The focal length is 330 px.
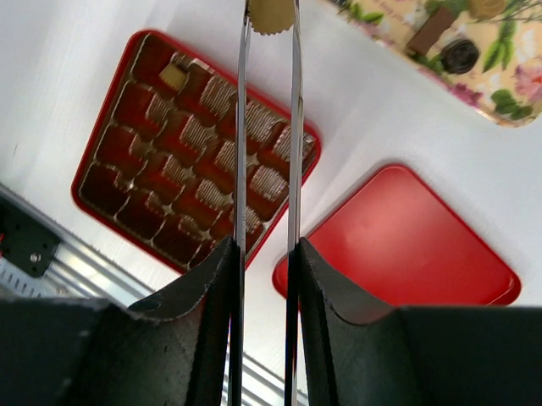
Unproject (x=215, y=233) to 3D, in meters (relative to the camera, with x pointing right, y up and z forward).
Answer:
(-0.053, -0.029, 0.312)

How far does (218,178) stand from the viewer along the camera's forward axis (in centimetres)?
30.2

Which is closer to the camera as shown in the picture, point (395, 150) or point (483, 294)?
point (395, 150)

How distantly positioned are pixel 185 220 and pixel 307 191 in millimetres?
124

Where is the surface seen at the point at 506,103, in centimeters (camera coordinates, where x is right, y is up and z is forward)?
(19.9, 8.5, 28.0)

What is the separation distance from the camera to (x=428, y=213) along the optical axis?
1.032 ft

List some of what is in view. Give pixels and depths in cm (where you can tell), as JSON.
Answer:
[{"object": "floral tray", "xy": [500, 93], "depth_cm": 27.9}, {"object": "red lid", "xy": [398, 237], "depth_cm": 32.7}, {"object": "tan chocolate", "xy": [271, 12]}, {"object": "red box", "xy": [82, 173], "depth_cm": 31.3}]

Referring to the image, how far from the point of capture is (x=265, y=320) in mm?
382

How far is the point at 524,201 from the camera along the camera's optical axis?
30.1 centimetres

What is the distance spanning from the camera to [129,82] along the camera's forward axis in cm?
28.3

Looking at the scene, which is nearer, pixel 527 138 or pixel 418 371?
pixel 418 371

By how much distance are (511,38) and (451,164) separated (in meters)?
0.109

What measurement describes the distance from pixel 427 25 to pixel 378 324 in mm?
300

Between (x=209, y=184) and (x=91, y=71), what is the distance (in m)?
0.177

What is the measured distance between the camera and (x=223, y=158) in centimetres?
29.8

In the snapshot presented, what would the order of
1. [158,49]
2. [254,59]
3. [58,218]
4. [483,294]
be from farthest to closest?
1. [58,218]
2. [483,294]
3. [254,59]
4. [158,49]

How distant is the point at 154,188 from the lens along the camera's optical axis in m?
0.316

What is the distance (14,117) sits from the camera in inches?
14.39
